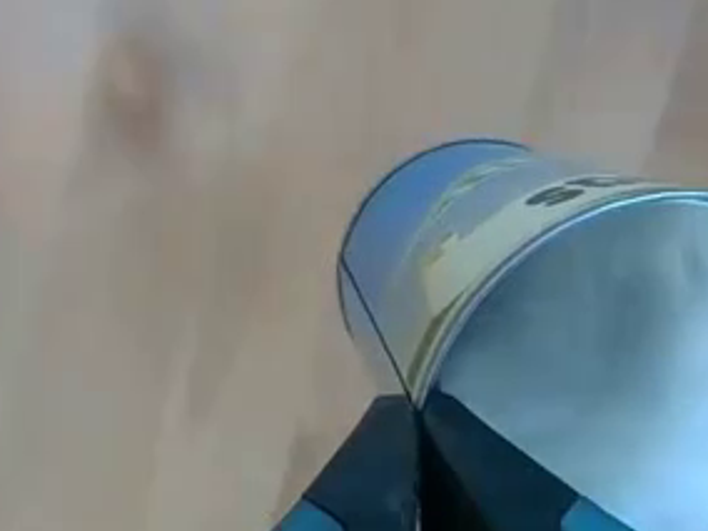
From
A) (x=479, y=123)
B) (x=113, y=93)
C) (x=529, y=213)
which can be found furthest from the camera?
(x=479, y=123)

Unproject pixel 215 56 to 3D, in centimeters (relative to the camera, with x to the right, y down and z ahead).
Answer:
(-4.5, -6.7, 26.1)

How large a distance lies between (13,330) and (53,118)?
7.0cm

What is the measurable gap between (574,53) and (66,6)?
0.168 metres

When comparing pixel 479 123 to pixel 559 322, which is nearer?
pixel 559 322

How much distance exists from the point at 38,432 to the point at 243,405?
69 millimetres

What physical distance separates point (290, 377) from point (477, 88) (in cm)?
11.7

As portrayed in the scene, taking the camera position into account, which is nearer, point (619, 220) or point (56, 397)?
point (619, 220)

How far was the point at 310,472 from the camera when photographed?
0.925 feet

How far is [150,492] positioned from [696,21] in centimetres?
25.0

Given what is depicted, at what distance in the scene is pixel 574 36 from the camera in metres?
0.279

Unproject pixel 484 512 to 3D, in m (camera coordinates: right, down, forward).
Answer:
(0.012, 0.022, 0.071)

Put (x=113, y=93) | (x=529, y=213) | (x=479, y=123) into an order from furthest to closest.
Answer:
(x=479, y=123), (x=113, y=93), (x=529, y=213)

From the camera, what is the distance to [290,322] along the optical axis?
275 millimetres

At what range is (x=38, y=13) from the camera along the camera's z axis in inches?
9.88

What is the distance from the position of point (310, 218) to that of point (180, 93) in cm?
5.8

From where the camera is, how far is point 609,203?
0.367 ft

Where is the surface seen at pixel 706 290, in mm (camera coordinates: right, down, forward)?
(52, 4, 121)

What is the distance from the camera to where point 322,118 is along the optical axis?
0.269 meters

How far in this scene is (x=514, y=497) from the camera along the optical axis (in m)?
0.074

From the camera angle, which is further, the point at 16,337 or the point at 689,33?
the point at 689,33

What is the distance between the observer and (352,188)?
0.273 m

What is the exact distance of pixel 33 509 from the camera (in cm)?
26.8
